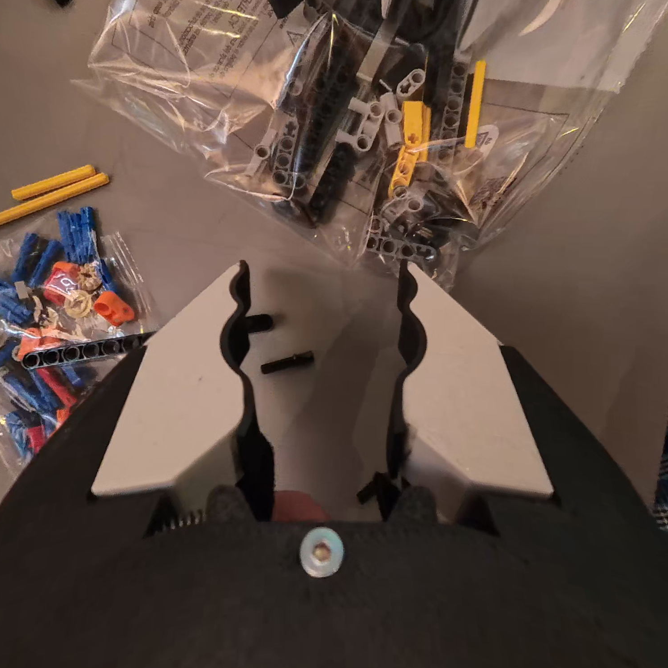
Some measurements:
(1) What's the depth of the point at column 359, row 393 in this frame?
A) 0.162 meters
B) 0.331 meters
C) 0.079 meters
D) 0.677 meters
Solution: A
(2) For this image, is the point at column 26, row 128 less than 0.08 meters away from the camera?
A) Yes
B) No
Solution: B
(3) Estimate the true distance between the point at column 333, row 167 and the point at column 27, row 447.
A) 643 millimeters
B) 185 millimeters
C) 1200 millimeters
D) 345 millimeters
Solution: B
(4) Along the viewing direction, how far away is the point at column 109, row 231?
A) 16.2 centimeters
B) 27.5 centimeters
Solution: A
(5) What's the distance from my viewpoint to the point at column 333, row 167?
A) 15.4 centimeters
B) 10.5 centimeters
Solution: A
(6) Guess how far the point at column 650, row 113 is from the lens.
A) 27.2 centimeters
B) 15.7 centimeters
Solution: B
